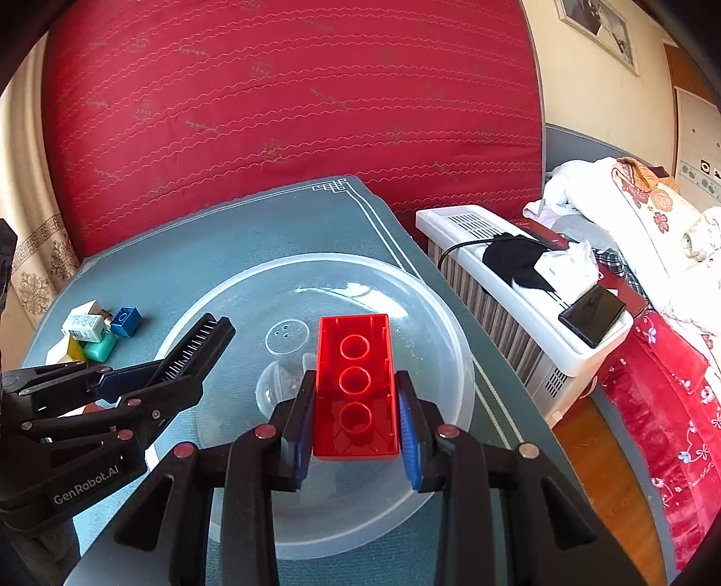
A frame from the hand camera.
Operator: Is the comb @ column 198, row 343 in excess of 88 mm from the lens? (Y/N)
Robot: Y
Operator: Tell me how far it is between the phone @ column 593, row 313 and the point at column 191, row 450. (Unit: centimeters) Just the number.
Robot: 47.8
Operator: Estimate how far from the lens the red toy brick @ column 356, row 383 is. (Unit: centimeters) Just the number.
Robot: 11.2
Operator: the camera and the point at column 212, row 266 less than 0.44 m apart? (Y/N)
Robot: Y
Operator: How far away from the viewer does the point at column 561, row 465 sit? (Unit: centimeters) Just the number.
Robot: 11.8
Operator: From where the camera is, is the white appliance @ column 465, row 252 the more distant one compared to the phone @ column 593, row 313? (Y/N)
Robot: Y
